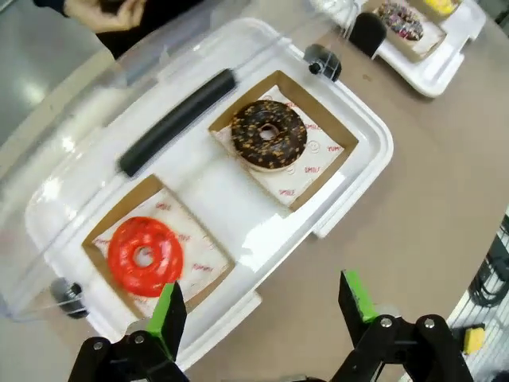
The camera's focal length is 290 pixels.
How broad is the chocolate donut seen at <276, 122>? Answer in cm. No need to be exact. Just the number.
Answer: 9
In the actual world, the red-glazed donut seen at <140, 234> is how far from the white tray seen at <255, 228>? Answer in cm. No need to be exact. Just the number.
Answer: 14
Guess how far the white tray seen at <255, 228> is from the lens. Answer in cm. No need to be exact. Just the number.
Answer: 34
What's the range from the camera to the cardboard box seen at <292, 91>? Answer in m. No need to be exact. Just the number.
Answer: 0.37
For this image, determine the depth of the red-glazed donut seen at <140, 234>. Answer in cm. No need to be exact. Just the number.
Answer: 30
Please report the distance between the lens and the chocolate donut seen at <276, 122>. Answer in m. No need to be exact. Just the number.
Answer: 0.34
